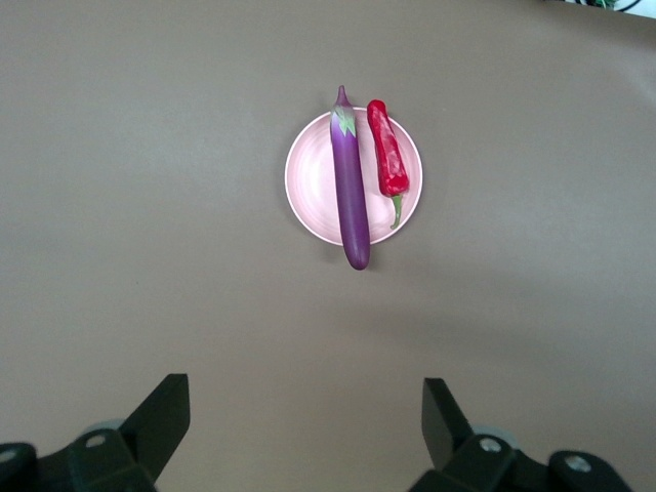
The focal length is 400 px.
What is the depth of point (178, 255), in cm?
60.9
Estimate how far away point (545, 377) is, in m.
0.636
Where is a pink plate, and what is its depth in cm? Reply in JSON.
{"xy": [309, 169], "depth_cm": 59.1}
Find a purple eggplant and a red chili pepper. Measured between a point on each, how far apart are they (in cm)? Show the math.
Purple eggplant: pixel (352, 207), depth ≈ 54.3 cm
Red chili pepper: pixel (393, 178), depth ≈ 55.5 cm
Offset across the image ≈ 7.1 cm
Depth offset = 55.5 - 54.3 = 1.2 cm
Total distance = √(offset across the image² + depth offset²) = √(7.1² + 1.2²) = 7.2 cm
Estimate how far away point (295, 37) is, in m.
0.576
